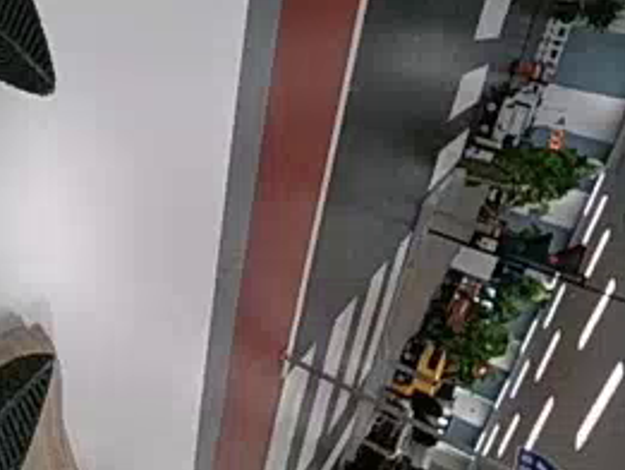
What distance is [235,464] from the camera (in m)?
3.650

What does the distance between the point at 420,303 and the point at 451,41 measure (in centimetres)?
598.0

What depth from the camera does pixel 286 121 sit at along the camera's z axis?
248.1cm

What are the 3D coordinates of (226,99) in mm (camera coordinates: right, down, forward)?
(-76, -118, 444)

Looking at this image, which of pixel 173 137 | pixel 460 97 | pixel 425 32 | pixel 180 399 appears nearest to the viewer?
pixel 173 137

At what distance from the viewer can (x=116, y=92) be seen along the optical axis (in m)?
0.332

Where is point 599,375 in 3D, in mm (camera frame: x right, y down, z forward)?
(3692, 1812, 7137)

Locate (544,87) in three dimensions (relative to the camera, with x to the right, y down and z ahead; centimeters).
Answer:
(591.4, -380.0, 1385.7)

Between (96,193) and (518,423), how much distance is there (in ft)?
41.785

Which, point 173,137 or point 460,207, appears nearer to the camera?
point 173,137

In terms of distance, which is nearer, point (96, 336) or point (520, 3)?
point (96, 336)

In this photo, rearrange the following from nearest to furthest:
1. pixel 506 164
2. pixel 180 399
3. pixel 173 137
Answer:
pixel 173 137 → pixel 180 399 → pixel 506 164

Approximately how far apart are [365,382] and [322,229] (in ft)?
15.374

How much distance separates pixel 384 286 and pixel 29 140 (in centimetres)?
623.6

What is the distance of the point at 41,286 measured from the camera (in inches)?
13.34

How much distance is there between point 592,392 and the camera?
716.6 centimetres

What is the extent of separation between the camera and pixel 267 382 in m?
3.645

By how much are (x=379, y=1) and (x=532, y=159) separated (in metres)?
6.861

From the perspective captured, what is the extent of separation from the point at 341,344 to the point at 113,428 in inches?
199.70

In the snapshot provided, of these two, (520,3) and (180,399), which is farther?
(520,3)

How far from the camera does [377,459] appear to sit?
9.325 m

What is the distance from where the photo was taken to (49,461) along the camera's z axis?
1.264 feet

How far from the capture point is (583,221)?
1361.2 cm
